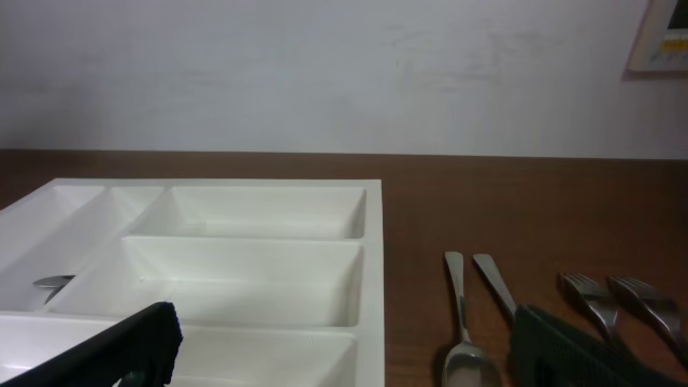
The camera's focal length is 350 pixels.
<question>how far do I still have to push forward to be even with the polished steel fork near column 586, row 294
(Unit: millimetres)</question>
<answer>172 millimetres</answer>
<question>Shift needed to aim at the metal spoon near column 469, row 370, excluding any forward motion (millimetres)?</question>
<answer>right: 95 millimetres, then down: 157 millimetres</answer>
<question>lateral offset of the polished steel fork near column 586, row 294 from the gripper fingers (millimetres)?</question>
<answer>right: 217 millimetres</answer>
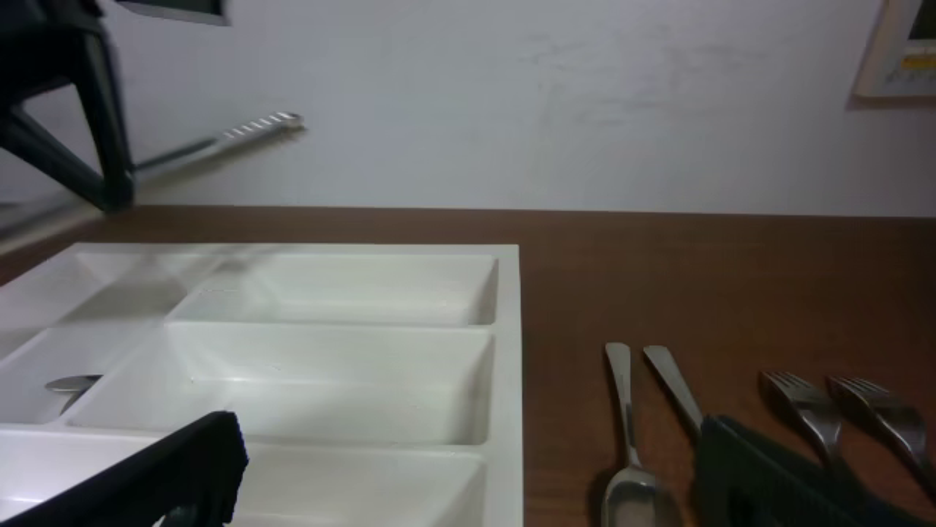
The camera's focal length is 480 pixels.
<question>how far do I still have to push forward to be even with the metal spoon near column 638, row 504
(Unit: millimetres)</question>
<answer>109 millimetres</answer>
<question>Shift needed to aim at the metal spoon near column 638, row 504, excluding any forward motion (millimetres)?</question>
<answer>right: 95 millimetres, then down: 157 millimetres</answer>
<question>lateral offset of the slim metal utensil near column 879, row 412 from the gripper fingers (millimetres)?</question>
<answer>right: 259 millimetres</answer>
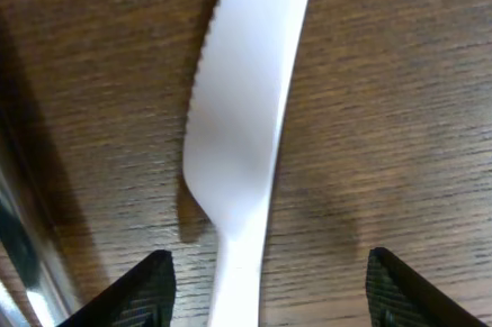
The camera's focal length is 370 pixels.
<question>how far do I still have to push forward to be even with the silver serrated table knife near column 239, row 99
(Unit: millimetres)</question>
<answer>11 millimetres</answer>
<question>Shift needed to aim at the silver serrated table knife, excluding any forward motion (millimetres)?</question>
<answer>left: 7 millimetres, then up: 42 millimetres</answer>
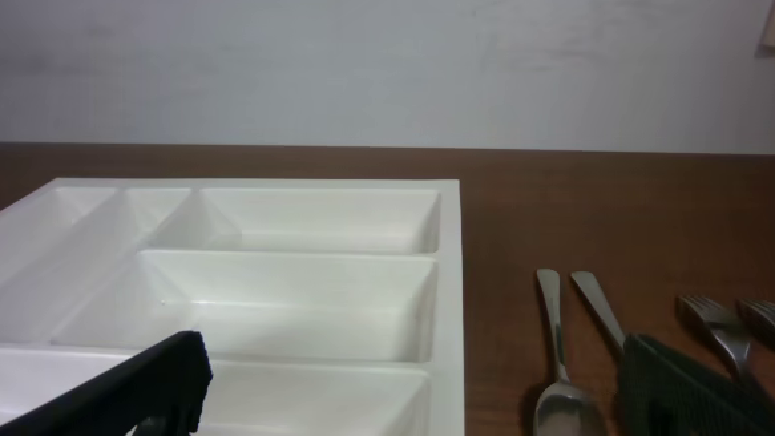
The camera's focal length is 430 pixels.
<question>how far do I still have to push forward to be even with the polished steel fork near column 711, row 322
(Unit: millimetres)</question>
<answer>172 millimetres</answer>
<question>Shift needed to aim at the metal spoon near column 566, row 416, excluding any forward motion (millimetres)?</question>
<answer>right: 95 millimetres, then down: 158 millimetres</answer>
